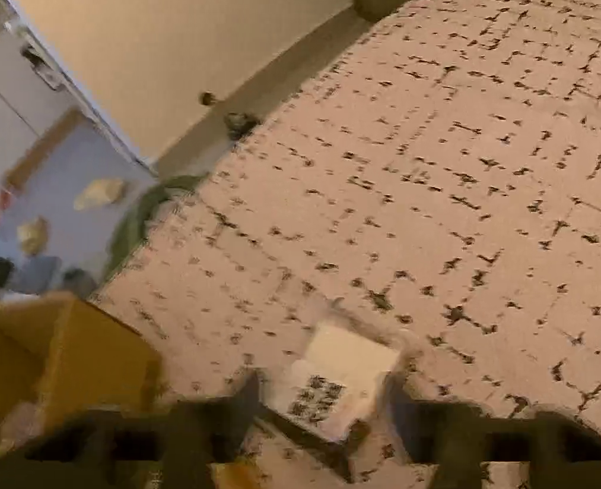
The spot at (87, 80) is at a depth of 1.073 metres.
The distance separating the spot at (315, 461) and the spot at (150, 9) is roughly 1.244 metres.
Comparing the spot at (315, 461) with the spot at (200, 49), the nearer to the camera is the spot at (315, 461).
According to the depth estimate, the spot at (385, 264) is 0.264 metres from the camera.
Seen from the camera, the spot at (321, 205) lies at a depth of 0.320 metres.
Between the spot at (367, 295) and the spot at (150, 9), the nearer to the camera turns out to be the spot at (367, 295).
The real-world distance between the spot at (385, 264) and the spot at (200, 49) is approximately 1.190 metres.
